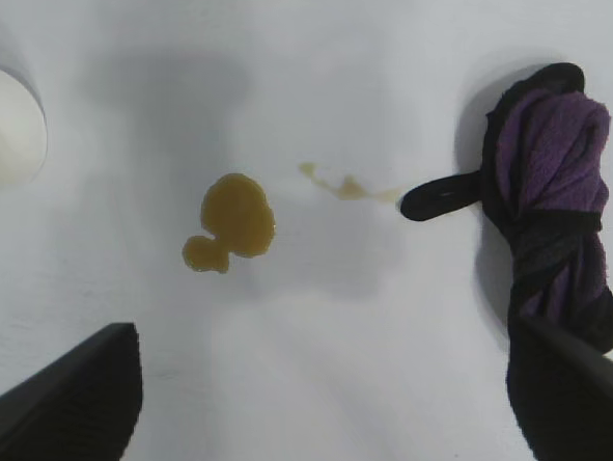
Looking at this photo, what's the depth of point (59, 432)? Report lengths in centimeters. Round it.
9
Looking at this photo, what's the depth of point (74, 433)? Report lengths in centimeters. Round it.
9
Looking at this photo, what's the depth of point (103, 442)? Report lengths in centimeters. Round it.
11
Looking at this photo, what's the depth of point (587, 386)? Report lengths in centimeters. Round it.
9
